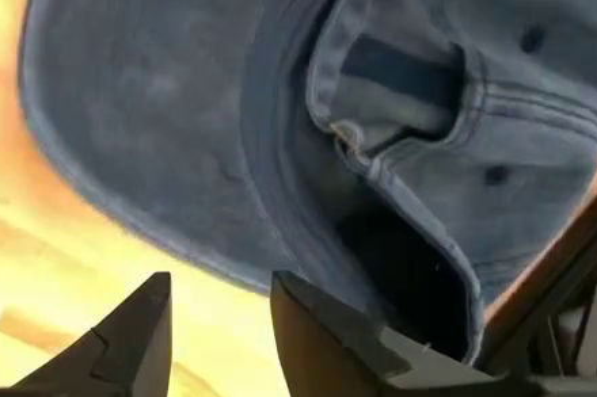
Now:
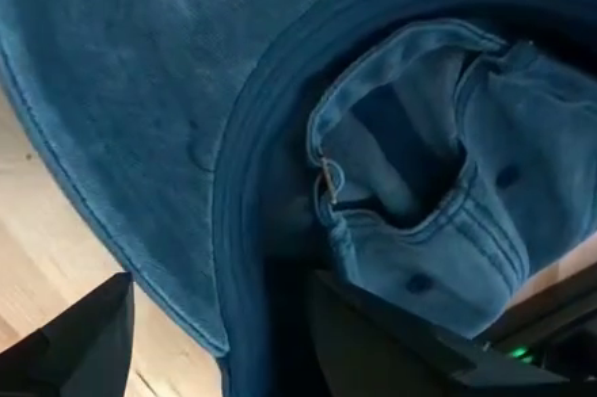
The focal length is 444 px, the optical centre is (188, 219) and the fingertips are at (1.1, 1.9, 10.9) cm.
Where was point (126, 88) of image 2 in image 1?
[158, 157]
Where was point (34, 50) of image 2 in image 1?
[87, 164]
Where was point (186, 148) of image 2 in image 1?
[220, 172]
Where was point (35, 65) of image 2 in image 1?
[93, 173]
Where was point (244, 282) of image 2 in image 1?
[323, 250]
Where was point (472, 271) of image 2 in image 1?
[535, 141]
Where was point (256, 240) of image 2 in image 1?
[317, 213]
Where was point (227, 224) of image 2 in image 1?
[282, 213]
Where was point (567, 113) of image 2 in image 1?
out of view
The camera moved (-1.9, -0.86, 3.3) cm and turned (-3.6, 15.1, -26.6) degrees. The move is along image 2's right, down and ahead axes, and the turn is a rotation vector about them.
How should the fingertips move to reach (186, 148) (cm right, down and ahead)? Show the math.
In image 1: (220, 172)
Lens distortion: small
Without the rotation = (220, 172) rotated by (3.6, -15.1, 26.6) degrees = (131, 136)
Shift in x = 131 - 186 = -55 px
Pixels from centre = 131 - 188 = -57 px
Depth = (focal length · move right - pixels from centre · move ahead) / shift = (444 · (-1.9) - (-57) · 3.3) / (-55) = (-843.6 - (-188.1)) / (-55) = -655.5 / (-55) = 11.9 cm
Right of the camera = (x - centre x) · depth / focal length = (186 - 188) · 11.9 / 444 = -0.1 cm
Down from the camera = (y - centre y) · depth / focal length = (148 - 219) · 11.9 / 444 = -1.9 cm
From the fingertips = (right, down, depth) - fingertips = (-0.1, -1.9, 11.9) - (1.1, 1.9, 10.9) = (-1.2, -3.8, 1.0) cm
Would closing now pinch that exact spot? no
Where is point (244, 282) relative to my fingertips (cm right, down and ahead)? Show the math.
In image 1: (323, 250)
Lens distortion: small
Without the rotation = (323, 250) rotated by (3.6, -15.1, 26.6) degrees = (185, 251)
Shift in x = 185 - 244 = -59 px
Pixels from centre = 185 - 188 = -3 px
Depth = (focal length · move right - pixels from centre · move ahead) / shift = (444 · (-1.9) - (-3) · 3.3) / (-59) = (-843.6 - (-9.9)) / (-59) = -833.7 / (-59) = 14.1 cm
Right of the camera = (x - centre x) · depth / focal length = (244 - 188) · 14.1 / 444 = 1.8 cm
Down from the camera = (y - centre y) · depth / focal length = (282 - 219) · 14.1 / 444 = 2.0 cm
From the fingertips = (right, down, depth) - fingertips = (1.8, 2.0, 14.1) - (1.1, 1.9, 10.9) = (0.7, 0.1, 3.2) cm
Would closing now pinch that exact spot? no
